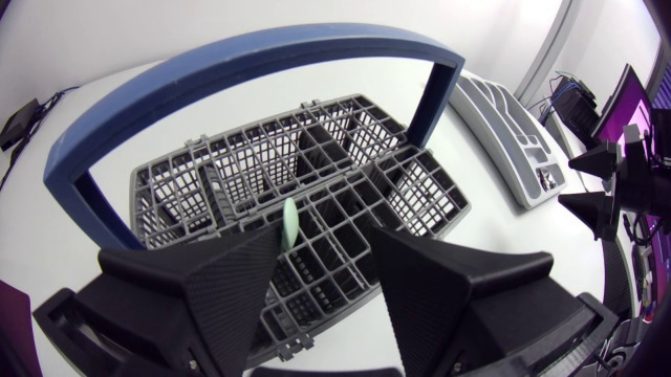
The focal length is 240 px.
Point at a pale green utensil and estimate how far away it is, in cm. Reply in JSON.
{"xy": [289, 213], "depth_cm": 10.9}
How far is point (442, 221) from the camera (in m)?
0.154
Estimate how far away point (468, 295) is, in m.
0.039
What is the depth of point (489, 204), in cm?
32.0
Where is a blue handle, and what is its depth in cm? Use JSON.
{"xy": [255, 53], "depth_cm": 5.5}
